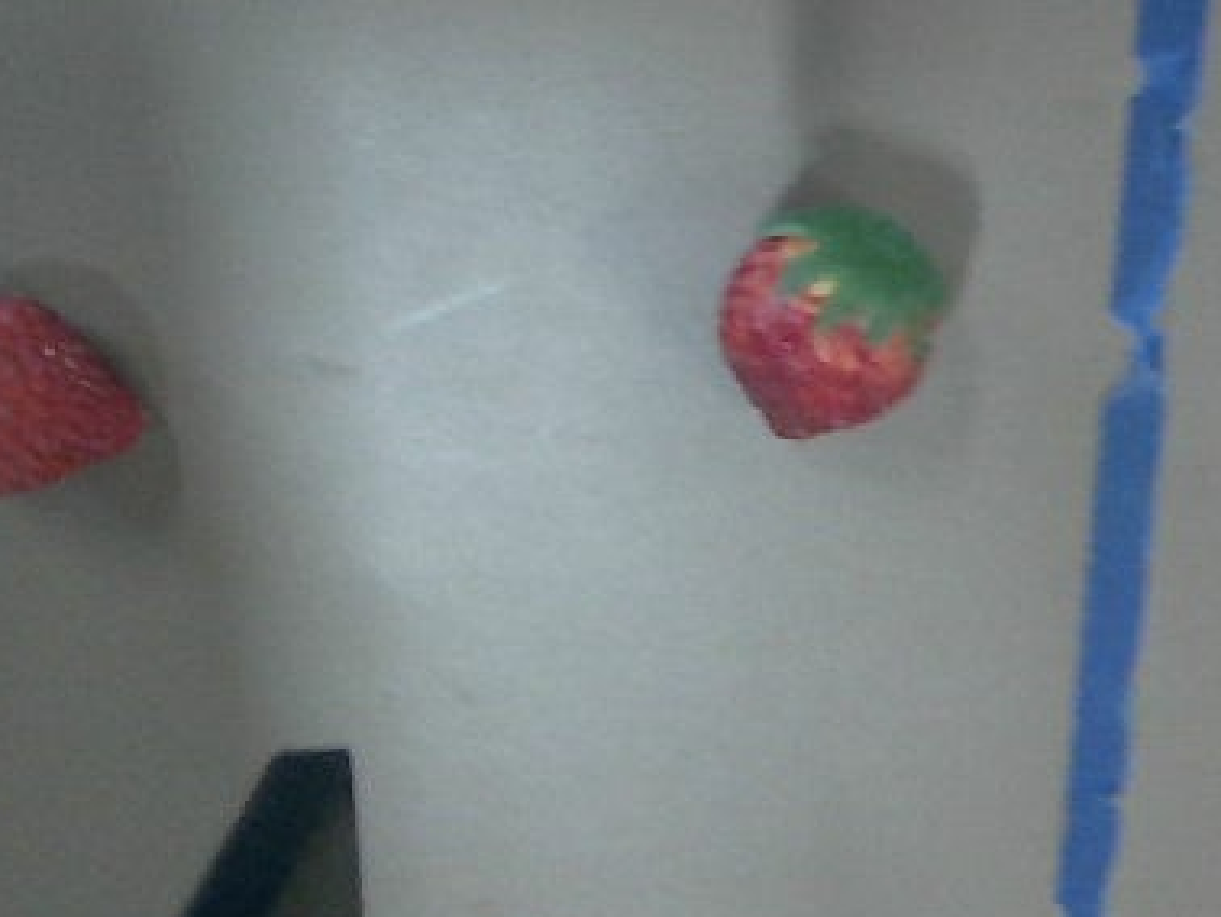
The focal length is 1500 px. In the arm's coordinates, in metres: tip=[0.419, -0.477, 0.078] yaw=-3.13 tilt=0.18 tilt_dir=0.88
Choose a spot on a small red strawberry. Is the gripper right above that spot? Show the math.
Small red strawberry: at (8, 408)
Going straight down, the gripper lands at: (827, 481)
Error right in the picture ≈ -0.120 m
Error up in the picture ≈ 0.020 m
Picture right, in the arm's axes = (cos(yaw), sin(yaw)) = (cos(-3.13), sin(-3.13)) = (-1.000, -0.012)
Picture up, in the arm's axes = (-sin(yaw), cos(yaw)) = (0.012, -1.000)
Move = error right × picture right + error up × picture up = -0.120 × (-1.000, -0.012) + 0.020 × (0.012, -1.000) = (0.120, -0.019) m
Goal = tip + move = (0.419, -0.477) + (0.120, -0.019) = (0.539, -0.496) m
Distance to move = √(0.120² + (-0.019)²) = 0.121 m
Lined up (within 0.02 m)? 0.121 ≥ 0.02, so no
